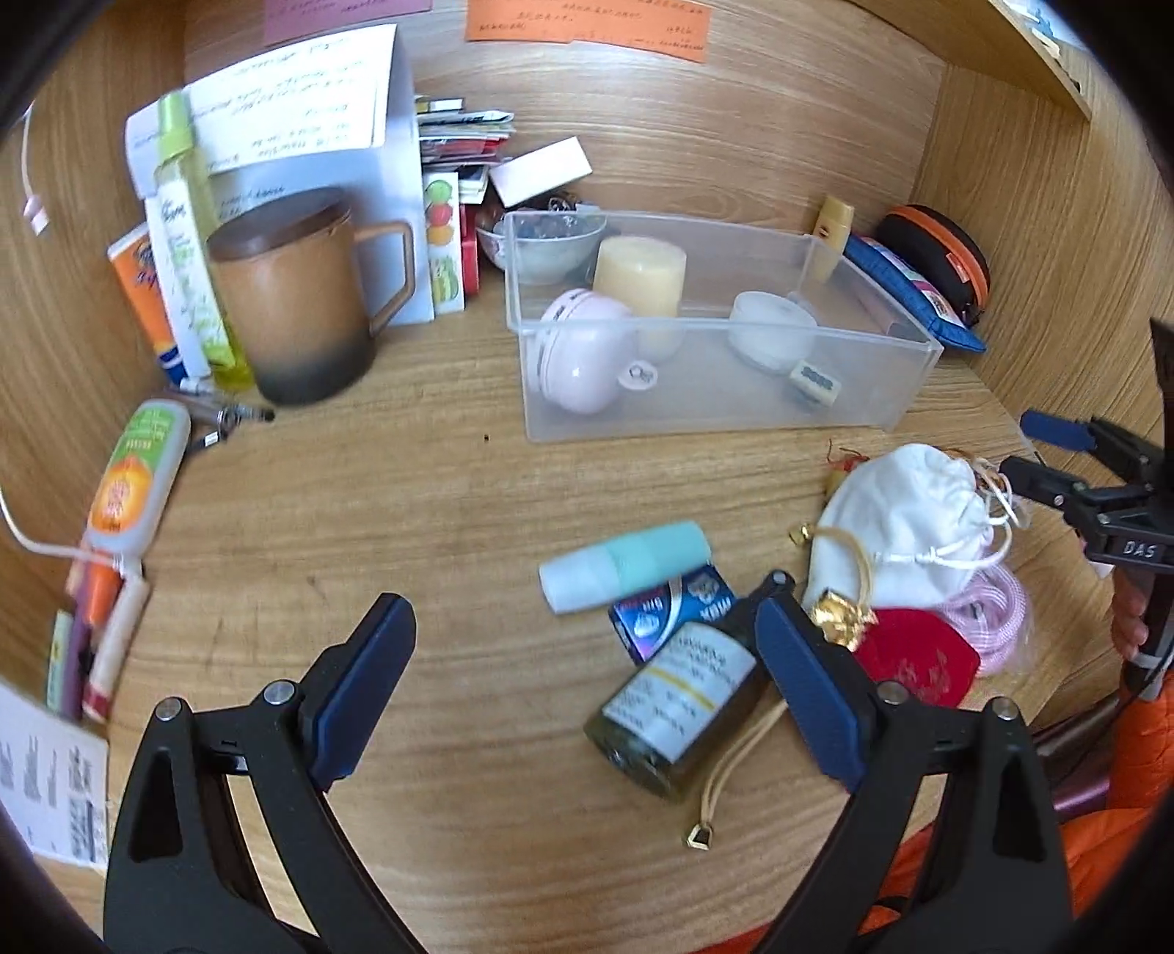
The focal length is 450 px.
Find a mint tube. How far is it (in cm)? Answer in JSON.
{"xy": [624, 566], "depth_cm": 17.5}
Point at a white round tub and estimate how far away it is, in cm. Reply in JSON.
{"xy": [771, 327], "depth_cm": 19.0}
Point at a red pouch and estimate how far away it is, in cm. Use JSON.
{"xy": [921, 665], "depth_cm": 12.2}
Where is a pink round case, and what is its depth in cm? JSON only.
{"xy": [580, 353], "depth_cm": 18.7}
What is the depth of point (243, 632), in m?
0.15
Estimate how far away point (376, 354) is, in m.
0.28
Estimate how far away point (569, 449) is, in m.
0.23
